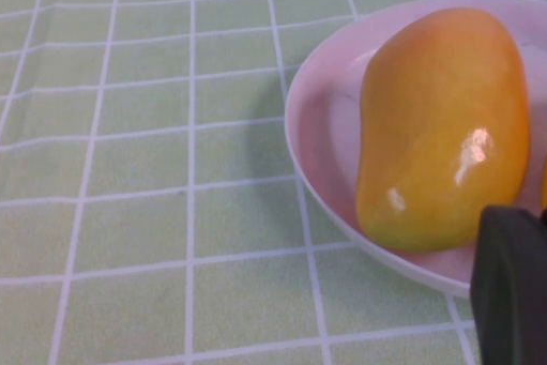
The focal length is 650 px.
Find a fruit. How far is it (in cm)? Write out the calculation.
Location: (445, 108)
Opposite edges: (361, 125), (529, 134)
Size in pixels = sqrt((529 - 361)**2 + (134 - 125)**2) = 168 px
True size ~ 6.2 cm
Depth = focal length * true size / size in pixels = 650 * 6.2 / 168 = 24.0 cm
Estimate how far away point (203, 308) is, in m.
0.246
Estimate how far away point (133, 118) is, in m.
0.329
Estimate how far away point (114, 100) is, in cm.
34.0
